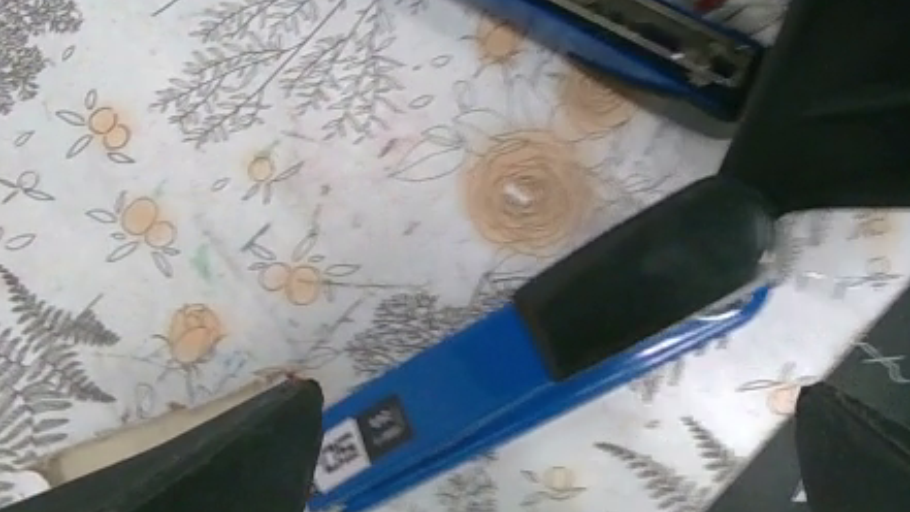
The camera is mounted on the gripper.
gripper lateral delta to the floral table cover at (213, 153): left 11.6 cm
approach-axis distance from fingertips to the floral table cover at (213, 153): 12.6 cm
